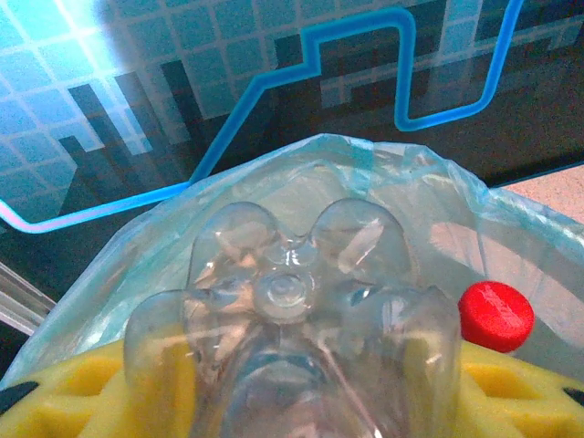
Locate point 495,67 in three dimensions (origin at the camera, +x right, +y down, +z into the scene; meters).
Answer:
(0.238, -0.177, 0.411)

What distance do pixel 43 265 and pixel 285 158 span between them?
0.45 meters

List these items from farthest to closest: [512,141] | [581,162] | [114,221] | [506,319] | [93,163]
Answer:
[581,162] > [512,141] > [114,221] > [93,163] > [506,319]

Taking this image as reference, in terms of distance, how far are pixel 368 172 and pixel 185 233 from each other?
0.10m

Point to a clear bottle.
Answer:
[292,301]

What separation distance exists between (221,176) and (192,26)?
0.667 feet

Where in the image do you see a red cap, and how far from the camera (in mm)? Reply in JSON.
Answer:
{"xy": [495, 316], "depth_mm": 149}

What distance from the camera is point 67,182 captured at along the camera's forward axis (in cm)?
38.8

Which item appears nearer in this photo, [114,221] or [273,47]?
[273,47]

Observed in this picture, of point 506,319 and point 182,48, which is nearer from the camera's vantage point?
point 506,319

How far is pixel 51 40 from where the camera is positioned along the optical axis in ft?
0.95

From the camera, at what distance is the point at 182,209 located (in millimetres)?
176

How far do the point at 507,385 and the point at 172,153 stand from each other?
1.258ft

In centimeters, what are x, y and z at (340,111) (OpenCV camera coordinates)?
(5.6, -12.2, 40.6)

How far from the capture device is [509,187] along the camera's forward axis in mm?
548

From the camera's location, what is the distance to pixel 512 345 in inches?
5.73

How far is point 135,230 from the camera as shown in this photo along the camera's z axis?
174 millimetres

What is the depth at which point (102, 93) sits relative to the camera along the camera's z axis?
1.083 feet

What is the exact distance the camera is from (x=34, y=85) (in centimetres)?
31.1
